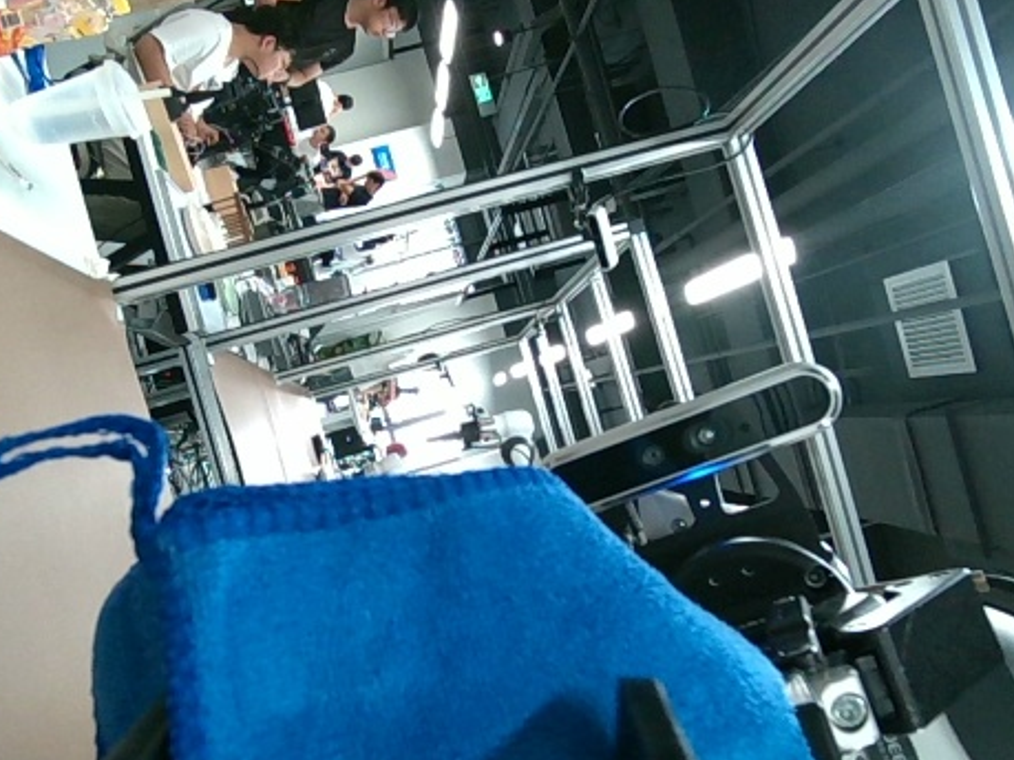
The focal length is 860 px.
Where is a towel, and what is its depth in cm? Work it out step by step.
Location: (389, 657)
Edge pixels: (94, 685), (779, 677)
Apparent size = sqrt((779 - 94)^2 + (685 - 677)^2) = 685 px
True size: about 13.0 cm
Depth = focal length * true size / apparent size = 860 * 13.0 / 685 = 16.3 cm
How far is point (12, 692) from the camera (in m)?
0.801
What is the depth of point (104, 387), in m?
1.317
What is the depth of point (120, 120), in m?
1.477
